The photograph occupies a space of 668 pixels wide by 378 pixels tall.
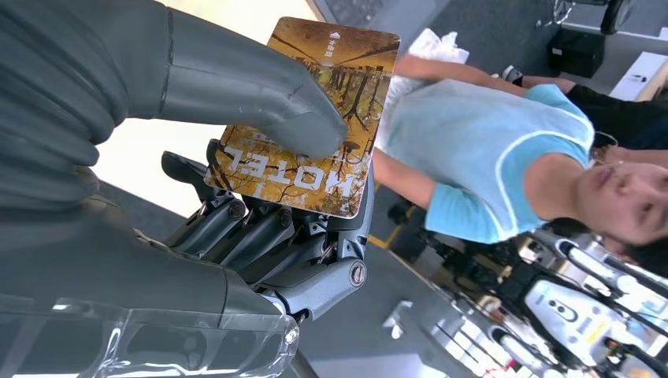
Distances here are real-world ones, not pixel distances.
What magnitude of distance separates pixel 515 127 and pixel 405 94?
0.990 feet

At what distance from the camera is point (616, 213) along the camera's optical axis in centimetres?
57.4

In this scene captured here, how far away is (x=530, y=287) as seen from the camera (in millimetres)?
1779

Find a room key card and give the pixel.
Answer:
(364, 94)

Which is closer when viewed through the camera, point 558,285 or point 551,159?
point 551,159

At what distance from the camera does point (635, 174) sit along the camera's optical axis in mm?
558

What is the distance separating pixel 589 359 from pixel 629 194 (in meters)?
1.456

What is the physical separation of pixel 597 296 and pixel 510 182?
1371 millimetres

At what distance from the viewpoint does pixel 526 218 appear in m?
0.730

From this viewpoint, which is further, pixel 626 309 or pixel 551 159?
pixel 626 309

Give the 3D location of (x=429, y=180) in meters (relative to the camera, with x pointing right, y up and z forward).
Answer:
(0.224, 0.030, 0.785)

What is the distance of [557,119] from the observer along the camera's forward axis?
0.740m

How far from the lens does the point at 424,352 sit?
3.237 metres

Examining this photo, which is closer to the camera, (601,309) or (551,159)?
(551,159)

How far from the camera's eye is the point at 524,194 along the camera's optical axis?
722mm

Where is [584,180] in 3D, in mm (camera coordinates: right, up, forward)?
(471, 24, 627)

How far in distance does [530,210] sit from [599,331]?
1.341 m

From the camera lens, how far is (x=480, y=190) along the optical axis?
749 mm
